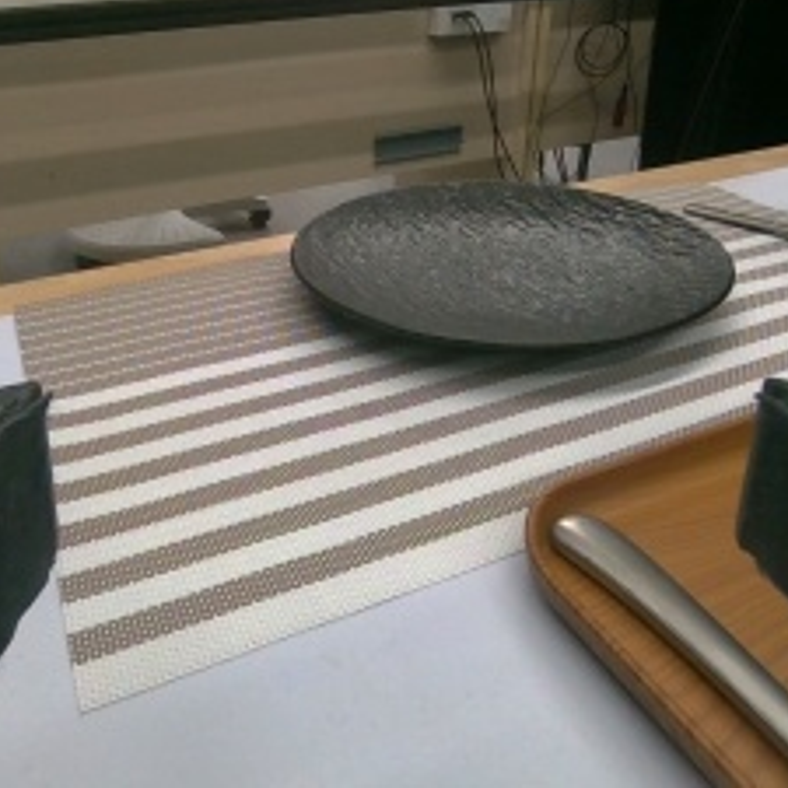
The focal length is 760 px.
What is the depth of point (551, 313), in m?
0.336
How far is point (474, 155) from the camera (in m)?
1.637
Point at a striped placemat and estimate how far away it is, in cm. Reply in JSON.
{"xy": [309, 464], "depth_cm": 26.2}
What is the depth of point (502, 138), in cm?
163.3
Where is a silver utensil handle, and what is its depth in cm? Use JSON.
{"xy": [593, 544], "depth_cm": 21.0}
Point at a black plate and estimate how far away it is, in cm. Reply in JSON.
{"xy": [478, 264], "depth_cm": 38.9}
